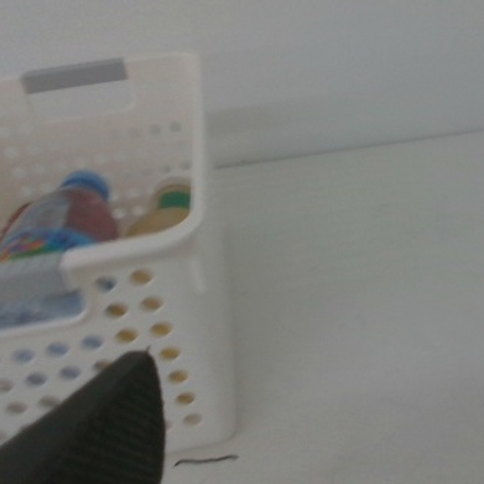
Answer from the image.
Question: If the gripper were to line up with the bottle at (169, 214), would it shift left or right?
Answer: Left.

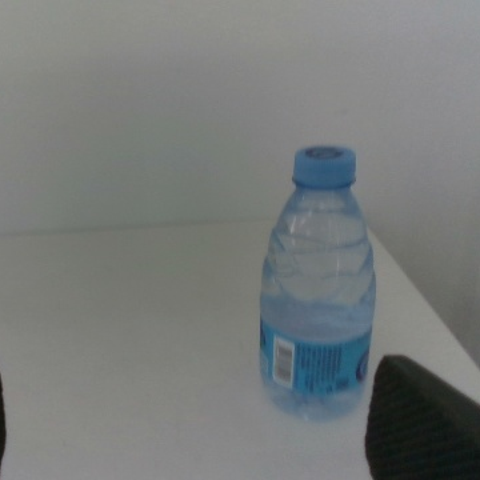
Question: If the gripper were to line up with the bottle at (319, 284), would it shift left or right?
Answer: Right.

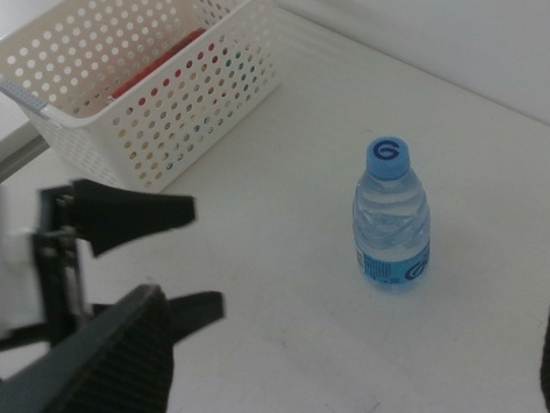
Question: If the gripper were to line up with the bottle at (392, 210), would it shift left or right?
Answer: Right.

